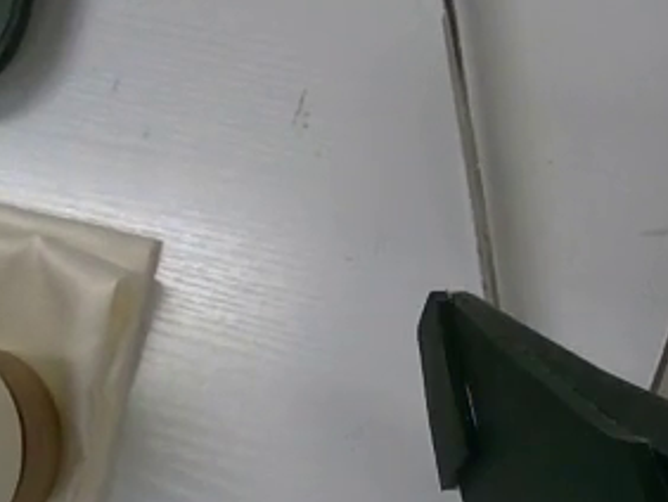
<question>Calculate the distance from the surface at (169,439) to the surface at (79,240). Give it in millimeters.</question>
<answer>76 millimeters or so.</answer>
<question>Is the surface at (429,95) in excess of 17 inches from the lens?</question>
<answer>no</answer>
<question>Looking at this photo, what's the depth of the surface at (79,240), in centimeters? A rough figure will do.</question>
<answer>I'd estimate 32 centimeters.</answer>
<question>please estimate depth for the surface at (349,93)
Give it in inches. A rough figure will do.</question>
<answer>Roughly 13 inches from the viewpoint.</answer>
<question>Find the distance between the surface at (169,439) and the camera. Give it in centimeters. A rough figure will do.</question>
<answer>Close to 32 centimeters.</answer>
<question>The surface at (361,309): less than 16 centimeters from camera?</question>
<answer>no</answer>
